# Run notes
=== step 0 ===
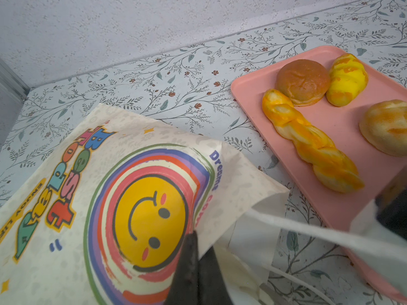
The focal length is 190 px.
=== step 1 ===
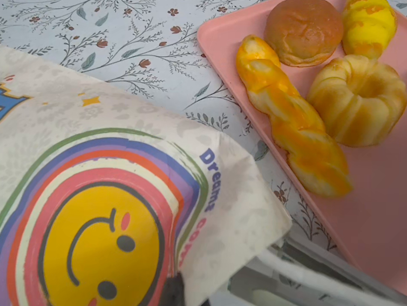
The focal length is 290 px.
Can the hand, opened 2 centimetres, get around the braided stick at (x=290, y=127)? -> no
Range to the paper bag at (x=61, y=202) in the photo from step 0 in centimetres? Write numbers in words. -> fifteen centimetres
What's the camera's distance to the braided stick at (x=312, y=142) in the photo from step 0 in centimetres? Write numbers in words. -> twenty-eight centimetres
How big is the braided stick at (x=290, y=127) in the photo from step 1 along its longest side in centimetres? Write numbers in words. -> nineteen centimetres
